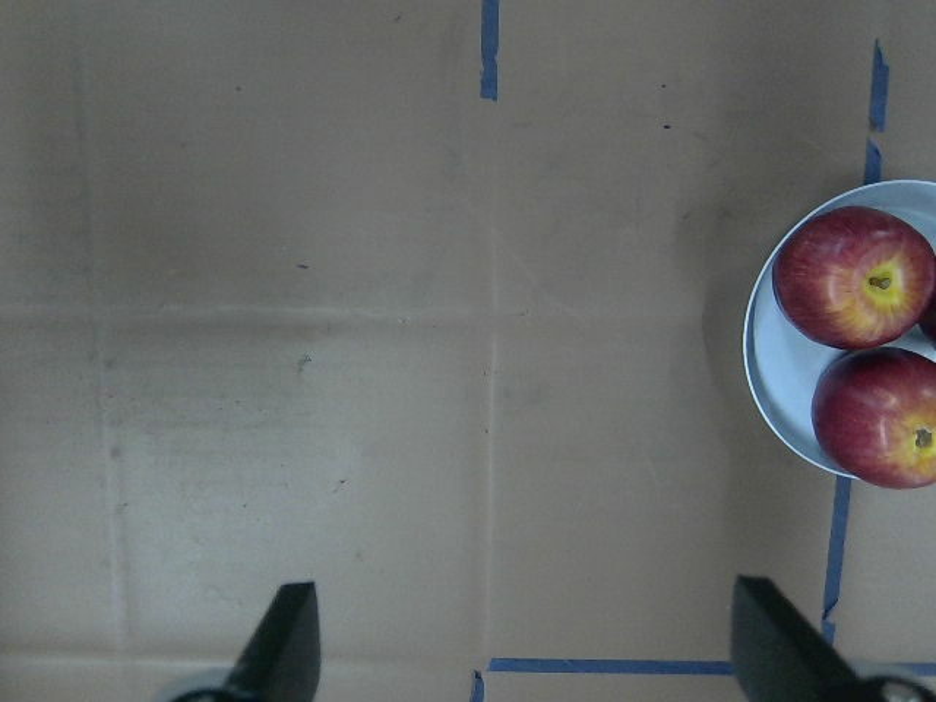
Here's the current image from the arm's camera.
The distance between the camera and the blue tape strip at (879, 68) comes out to 0.405 metres.
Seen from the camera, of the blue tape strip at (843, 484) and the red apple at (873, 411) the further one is the blue tape strip.
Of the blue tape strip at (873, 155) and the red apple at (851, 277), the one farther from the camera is the blue tape strip.
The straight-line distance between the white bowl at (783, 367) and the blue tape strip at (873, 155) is 0.139 metres.
